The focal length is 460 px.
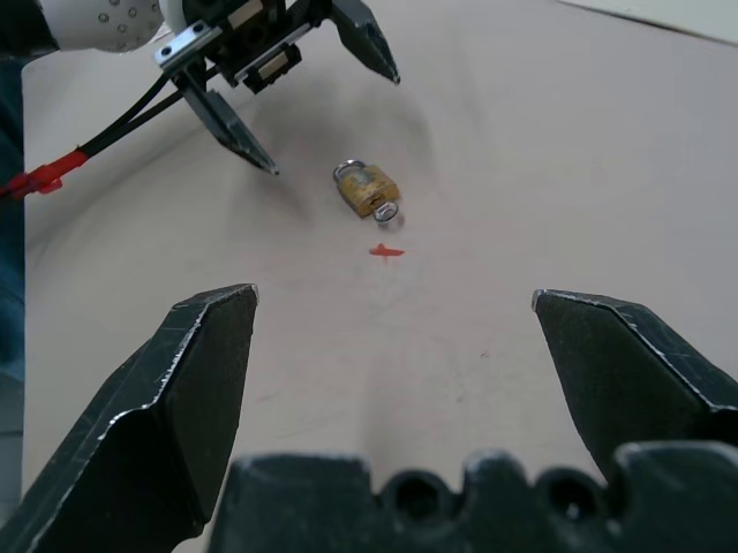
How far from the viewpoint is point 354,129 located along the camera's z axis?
0.267m

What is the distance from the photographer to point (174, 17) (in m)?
0.231

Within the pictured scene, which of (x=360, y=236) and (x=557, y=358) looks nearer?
(x=557, y=358)

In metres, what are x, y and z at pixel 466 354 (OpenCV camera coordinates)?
(0.037, 0.028, 0.164)

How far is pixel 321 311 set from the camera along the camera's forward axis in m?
0.192

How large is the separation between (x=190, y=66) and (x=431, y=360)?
187mm

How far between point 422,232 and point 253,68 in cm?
13.5

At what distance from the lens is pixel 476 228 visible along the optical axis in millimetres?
196

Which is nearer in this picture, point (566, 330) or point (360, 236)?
point (566, 330)

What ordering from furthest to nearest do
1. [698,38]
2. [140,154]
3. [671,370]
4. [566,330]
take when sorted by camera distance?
1. [140,154]
2. [698,38]
3. [566,330]
4. [671,370]

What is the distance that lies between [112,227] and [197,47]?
0.370ft

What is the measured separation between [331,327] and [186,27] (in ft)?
0.566

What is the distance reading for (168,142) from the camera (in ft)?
1.012

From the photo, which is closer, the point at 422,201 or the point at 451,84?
the point at 422,201

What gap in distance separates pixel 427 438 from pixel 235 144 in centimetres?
16.8

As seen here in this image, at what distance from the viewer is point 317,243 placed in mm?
217

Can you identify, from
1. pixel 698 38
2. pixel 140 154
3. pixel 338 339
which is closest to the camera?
pixel 338 339

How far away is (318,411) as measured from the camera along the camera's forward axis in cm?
16.4

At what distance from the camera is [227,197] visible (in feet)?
0.832

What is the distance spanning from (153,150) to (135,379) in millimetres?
288

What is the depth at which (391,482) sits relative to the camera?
5.4 centimetres

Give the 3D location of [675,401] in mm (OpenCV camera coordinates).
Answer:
(43, 17, 62)

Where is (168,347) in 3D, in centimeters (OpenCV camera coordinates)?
(-2.8, 1.0, 6.5)
